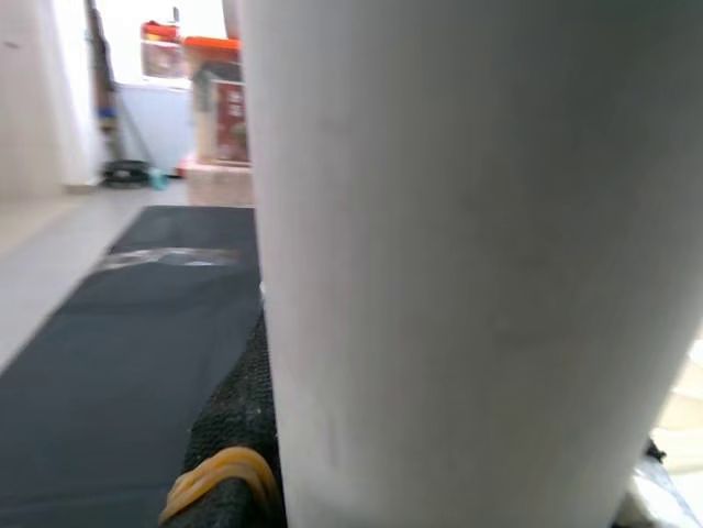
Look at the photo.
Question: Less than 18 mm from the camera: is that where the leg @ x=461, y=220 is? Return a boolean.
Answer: False

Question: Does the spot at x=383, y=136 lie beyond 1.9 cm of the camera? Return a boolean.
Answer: True

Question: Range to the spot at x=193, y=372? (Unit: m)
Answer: Approximately 0.320 m.

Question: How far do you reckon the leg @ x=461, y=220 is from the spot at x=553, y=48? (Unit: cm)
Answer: Approximately 1.7 cm.

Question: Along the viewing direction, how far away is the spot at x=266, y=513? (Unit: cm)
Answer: Approximately 6.2 cm.

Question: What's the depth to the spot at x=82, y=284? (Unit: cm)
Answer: Approximately 41.6 cm.

